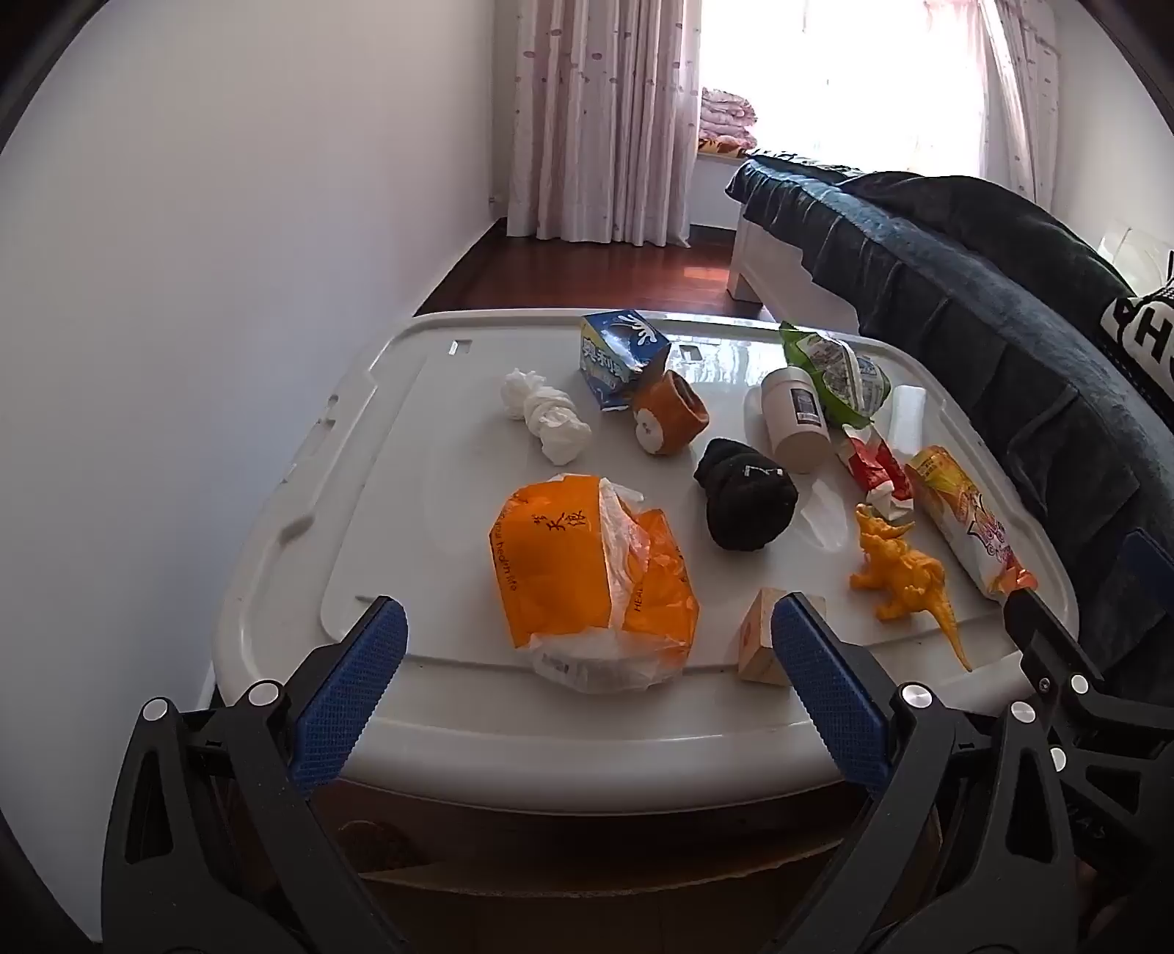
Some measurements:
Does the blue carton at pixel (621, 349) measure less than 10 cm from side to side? Yep
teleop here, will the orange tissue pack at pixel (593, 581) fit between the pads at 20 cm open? Yep
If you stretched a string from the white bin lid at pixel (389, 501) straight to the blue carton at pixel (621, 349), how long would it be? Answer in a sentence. The Euclidean distance from the white bin lid at pixel (389, 501) to the blue carton at pixel (621, 349) measures 19.6 cm.
